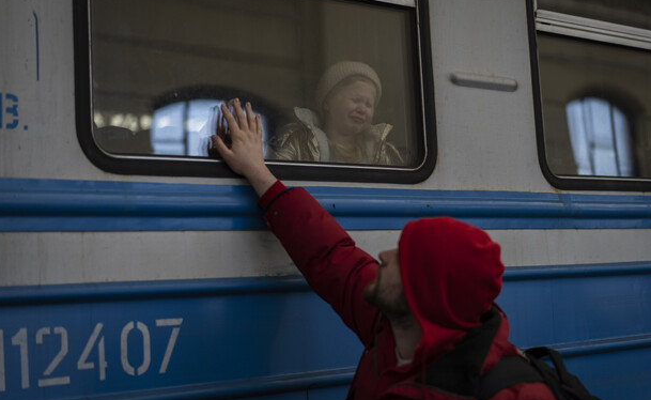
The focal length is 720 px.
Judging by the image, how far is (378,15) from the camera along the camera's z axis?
2.31 m

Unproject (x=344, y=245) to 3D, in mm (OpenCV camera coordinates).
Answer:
(53, 126, 2008)

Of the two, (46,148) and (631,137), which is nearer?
(46,148)

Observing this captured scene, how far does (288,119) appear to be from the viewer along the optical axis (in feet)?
7.11

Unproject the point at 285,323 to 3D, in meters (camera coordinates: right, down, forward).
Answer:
(-0.11, 0.35, 2.07)

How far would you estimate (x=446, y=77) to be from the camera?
2382 millimetres

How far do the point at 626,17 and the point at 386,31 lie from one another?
3.73 feet

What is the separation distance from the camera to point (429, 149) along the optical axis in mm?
2325

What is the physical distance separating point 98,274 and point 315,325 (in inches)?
25.7

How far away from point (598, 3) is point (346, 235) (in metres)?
1.48

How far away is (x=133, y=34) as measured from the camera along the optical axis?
1.94 metres

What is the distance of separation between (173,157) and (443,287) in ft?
2.67

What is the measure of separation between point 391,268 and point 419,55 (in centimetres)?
92

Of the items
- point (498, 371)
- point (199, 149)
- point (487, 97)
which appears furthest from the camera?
point (487, 97)

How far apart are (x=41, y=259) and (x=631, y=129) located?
228 centimetres

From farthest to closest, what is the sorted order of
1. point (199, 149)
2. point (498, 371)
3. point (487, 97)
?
point (487, 97)
point (199, 149)
point (498, 371)

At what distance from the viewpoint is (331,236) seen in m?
1.98

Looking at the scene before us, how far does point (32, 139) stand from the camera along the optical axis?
1.76 meters

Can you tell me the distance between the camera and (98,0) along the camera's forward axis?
1.89 metres

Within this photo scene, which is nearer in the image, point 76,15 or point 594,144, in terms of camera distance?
point 76,15

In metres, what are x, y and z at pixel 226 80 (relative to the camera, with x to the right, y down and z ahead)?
(-0.29, -0.34, 2.08)

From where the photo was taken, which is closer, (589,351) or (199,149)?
(199,149)

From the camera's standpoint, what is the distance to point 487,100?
2465mm
